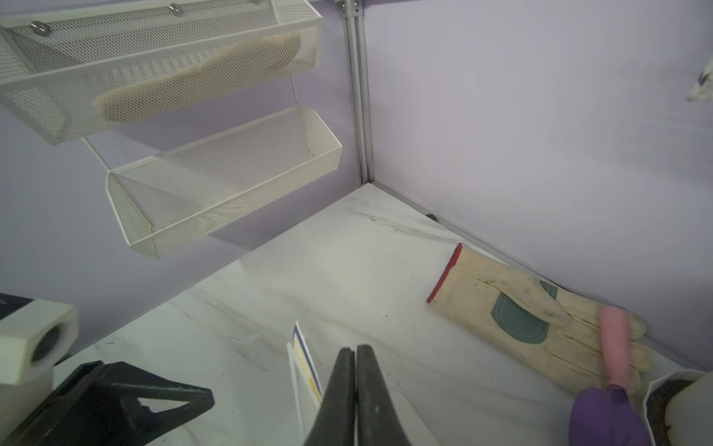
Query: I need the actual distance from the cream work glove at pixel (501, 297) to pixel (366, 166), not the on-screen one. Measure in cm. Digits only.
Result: 43.5
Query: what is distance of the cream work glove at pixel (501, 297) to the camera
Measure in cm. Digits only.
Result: 38.4
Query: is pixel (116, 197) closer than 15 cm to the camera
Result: No
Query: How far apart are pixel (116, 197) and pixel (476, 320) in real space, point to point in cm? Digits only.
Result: 52.8
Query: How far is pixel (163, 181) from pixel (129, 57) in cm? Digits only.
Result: 21.2
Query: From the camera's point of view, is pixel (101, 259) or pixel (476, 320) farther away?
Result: pixel (101, 259)
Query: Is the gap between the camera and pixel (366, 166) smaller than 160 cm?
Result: Yes
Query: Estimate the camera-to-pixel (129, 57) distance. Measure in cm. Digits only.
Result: 23.7
